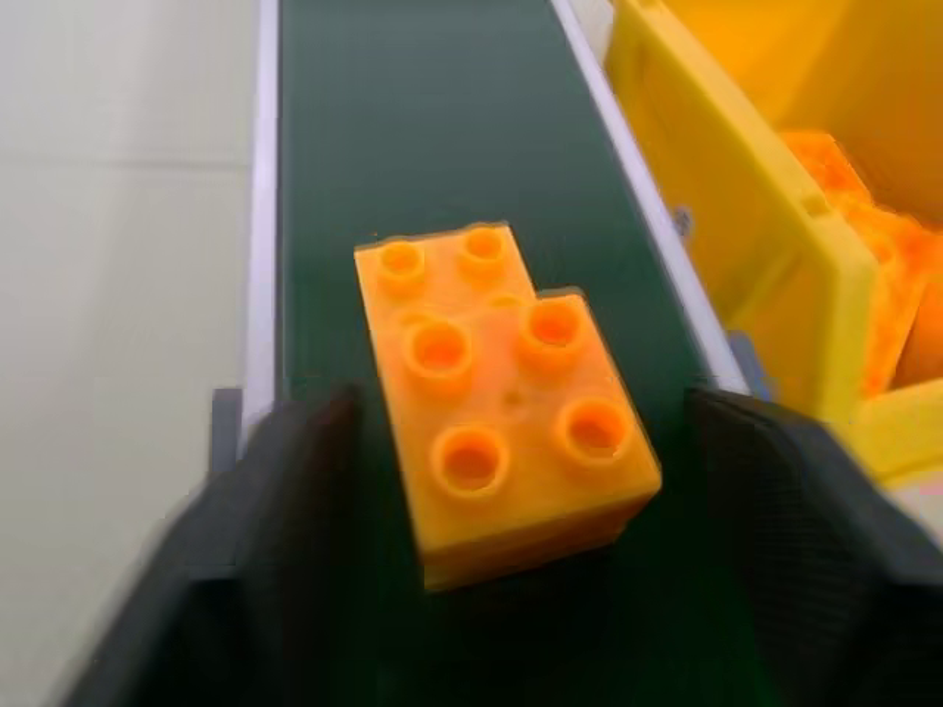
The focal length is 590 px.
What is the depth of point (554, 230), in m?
0.129
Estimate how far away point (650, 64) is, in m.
0.166
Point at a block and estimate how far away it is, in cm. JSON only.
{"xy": [495, 427], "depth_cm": 8.5}
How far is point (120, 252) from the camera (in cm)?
21.0
